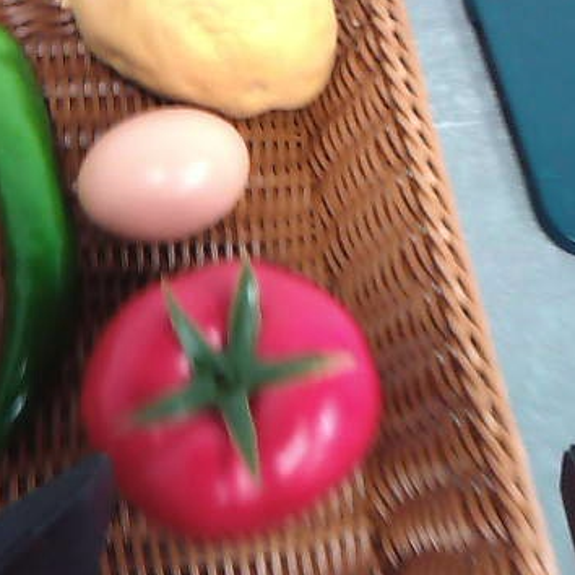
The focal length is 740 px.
If the goal is to move the gripper away from the tomato near (231, 395), is the correct sideways direction left or right?
(A) left (B) right
B
Compare the egg-shaped fruit near (163, 171) and the lumpy round fruit near (208, 10): which one is farther from the gripper's fingertips?
(A) the egg-shaped fruit (B) the lumpy round fruit
B
Which way along the image's horizontal axis does the egg-shaped fruit near (163, 171) need to go to meet the long pepper? Select left or right.
(A) right (B) left
B
In the frame, which way do you look from the tomato near (231, 395) to find the lumpy round fruit near (208, 10): down or up?
(A) up (B) down
A
